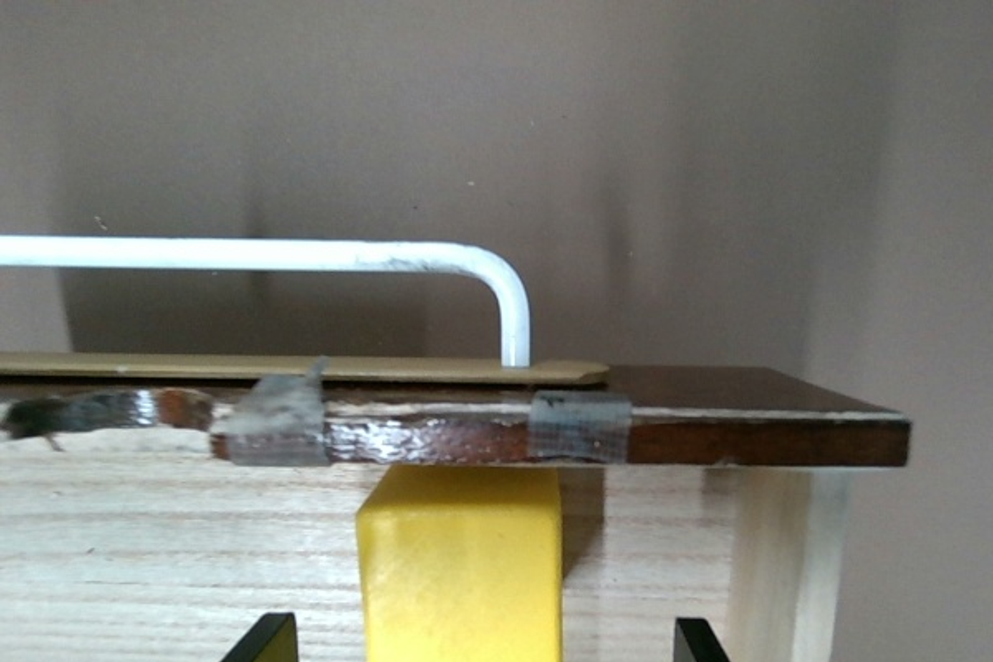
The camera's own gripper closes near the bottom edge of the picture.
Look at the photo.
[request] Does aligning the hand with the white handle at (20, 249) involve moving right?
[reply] nope
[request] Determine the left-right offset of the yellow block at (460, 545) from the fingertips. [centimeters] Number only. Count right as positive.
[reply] -0.7
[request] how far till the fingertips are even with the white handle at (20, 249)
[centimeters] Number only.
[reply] 0.8
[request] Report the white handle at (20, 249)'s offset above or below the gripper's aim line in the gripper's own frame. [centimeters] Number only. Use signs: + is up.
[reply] 9.8
